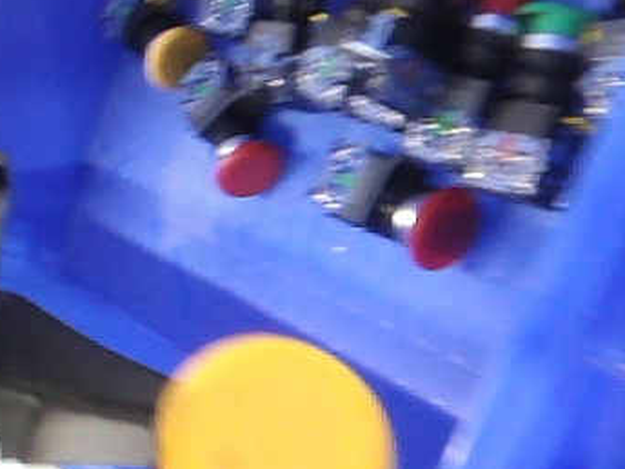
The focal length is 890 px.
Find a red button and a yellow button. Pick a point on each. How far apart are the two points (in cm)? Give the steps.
Red button: pixel (248, 171), depth ≈ 46.5 cm
Yellow button: pixel (277, 449), depth ≈ 14.8 cm
Gap across the image ≈ 10.8 cm
Depth gap = 46.5 - 14.8 = 31.7 cm
Total distance = √(gap across the image² + depth gap²) = √(10.8² + 31.7²) = 33.5 cm
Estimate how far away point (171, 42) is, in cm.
49.9
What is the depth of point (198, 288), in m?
0.501
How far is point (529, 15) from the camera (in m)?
0.349
